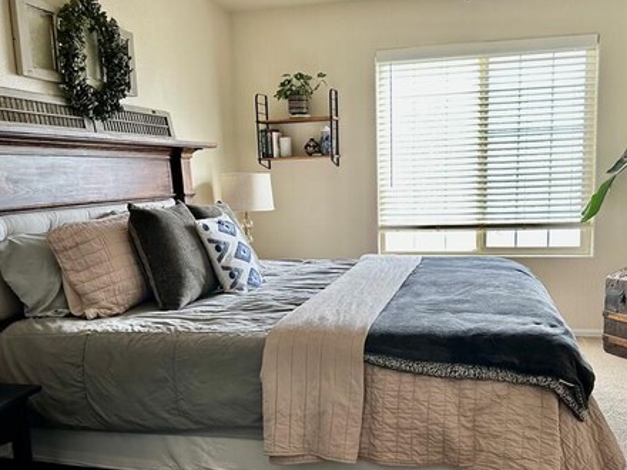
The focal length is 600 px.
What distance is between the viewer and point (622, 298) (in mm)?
3830

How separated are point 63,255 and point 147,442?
0.82 m

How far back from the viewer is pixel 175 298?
248cm

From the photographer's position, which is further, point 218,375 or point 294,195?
point 294,195

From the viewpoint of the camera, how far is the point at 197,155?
4.34m

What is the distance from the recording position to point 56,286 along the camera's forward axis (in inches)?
94.9

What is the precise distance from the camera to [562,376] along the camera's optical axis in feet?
5.61

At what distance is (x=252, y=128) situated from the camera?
16.0ft

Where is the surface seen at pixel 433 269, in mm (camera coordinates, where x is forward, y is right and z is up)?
(3051, 615, -180)

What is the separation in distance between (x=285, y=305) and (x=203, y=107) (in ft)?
7.92

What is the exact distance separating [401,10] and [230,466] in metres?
3.54

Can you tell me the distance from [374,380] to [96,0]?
2.50 m

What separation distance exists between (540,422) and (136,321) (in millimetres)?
1464

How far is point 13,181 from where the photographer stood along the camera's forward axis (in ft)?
8.36

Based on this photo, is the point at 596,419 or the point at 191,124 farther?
the point at 191,124

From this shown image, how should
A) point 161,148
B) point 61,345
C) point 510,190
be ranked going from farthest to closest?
1. point 510,190
2. point 161,148
3. point 61,345

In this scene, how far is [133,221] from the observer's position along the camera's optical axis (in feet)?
8.43

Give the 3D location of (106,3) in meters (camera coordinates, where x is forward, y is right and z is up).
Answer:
(3.38, -1.12, 1.25)

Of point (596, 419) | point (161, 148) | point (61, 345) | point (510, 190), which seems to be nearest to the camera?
point (596, 419)

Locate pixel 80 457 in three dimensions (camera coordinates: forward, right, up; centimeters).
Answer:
(222, -86, -83)

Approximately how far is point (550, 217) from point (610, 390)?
56.2 inches

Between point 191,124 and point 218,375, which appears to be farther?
point 191,124

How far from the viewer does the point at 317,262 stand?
360 centimetres
